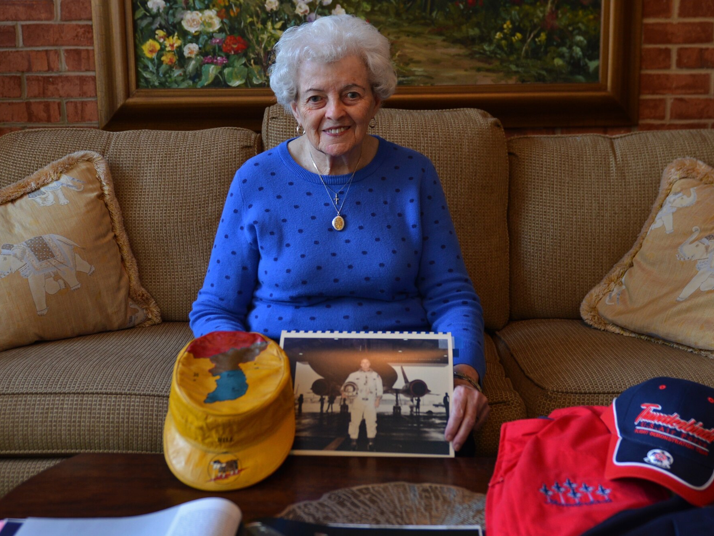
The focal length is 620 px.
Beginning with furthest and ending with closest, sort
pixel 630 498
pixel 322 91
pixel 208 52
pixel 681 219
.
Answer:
pixel 208 52, pixel 681 219, pixel 322 91, pixel 630 498

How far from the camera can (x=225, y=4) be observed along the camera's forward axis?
2.15m

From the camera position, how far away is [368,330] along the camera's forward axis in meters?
1.39

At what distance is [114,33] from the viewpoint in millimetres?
2168

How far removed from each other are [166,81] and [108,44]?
0.23 meters

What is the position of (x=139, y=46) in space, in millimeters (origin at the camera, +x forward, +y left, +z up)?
(2185, 765, 777)

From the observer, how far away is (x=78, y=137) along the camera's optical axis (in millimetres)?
1860

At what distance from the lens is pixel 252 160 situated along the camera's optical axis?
58.1 inches

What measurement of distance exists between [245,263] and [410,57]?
1170 millimetres

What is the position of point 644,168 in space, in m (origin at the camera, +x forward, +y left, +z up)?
(1.83, -0.85, 0.29)

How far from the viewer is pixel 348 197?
141 cm

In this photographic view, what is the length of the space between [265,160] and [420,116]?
0.60 m

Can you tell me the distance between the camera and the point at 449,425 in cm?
106

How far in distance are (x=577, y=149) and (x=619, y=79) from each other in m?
0.53

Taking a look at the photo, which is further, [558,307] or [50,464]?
[558,307]

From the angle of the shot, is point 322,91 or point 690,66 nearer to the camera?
point 322,91

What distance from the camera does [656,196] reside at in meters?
1.80

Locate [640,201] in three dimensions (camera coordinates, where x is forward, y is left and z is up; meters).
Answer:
(1.81, -0.83, 0.19)

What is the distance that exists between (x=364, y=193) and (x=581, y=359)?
0.65 m

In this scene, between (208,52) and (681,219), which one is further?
(208,52)

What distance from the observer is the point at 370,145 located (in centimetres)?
149

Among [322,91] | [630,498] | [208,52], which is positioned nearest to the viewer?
[630,498]

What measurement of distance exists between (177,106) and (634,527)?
195 centimetres
